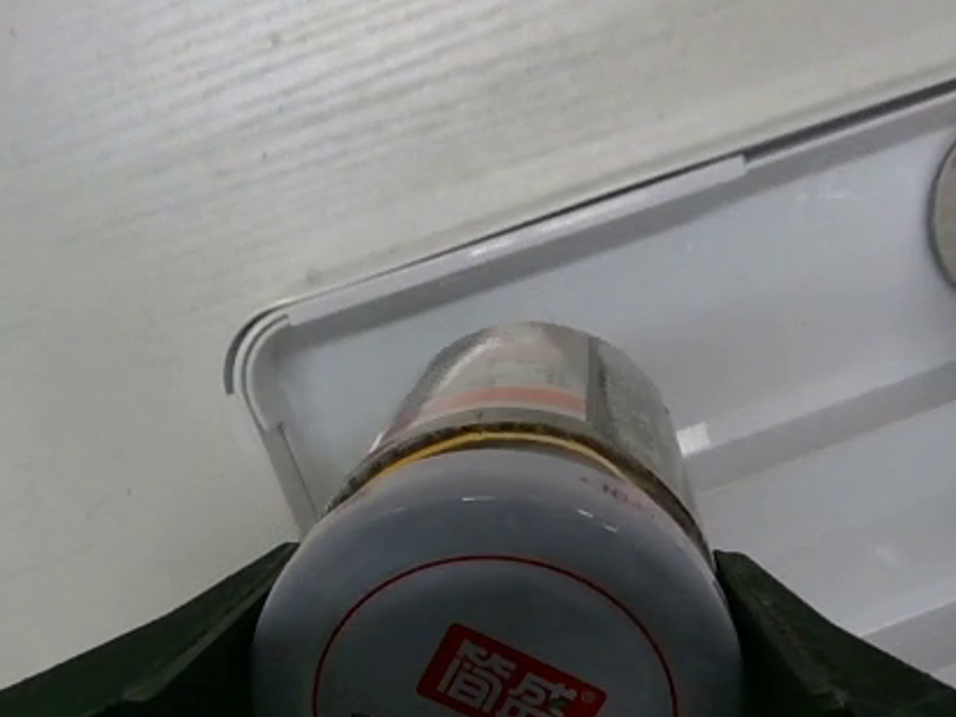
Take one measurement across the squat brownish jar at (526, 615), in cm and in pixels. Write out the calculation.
True size: about 5.7 cm
Edges: (253, 698), (710, 560)
Apparent size = sqrt((710 - 253)^2 + (698 - 560)^2) = 477 px
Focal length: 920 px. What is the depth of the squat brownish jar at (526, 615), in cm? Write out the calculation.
Depth = focal length * true size / apparent size = 920 * 5.7 / 477 = 11.0 cm
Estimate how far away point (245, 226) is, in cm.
25.4
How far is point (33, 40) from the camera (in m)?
0.236
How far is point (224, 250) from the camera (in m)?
0.254
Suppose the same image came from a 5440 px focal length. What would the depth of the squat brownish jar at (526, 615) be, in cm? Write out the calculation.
Depth = focal length * true size / apparent size = 5440 * 5.7 / 477 = 65.0 cm
